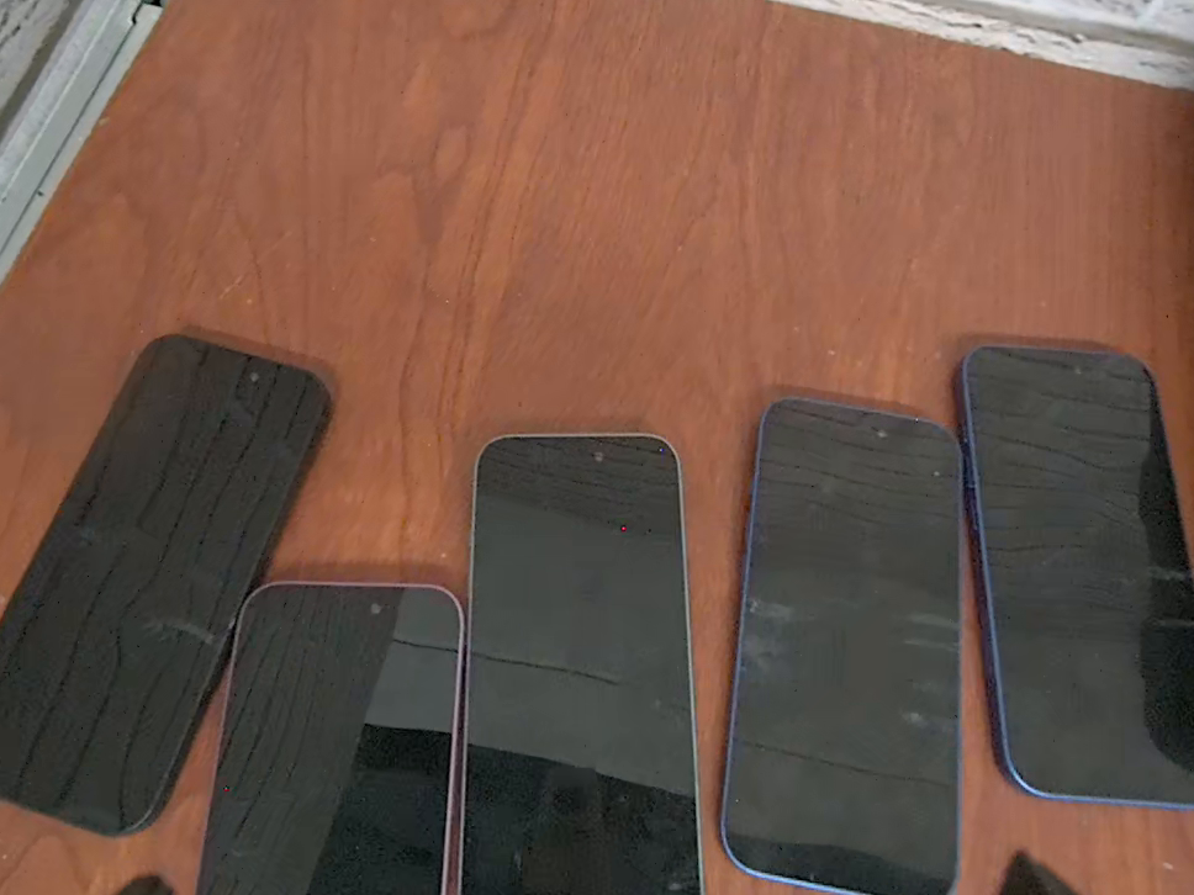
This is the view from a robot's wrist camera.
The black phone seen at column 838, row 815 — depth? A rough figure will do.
25 centimetres
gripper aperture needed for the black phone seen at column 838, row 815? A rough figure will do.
7 centimetres
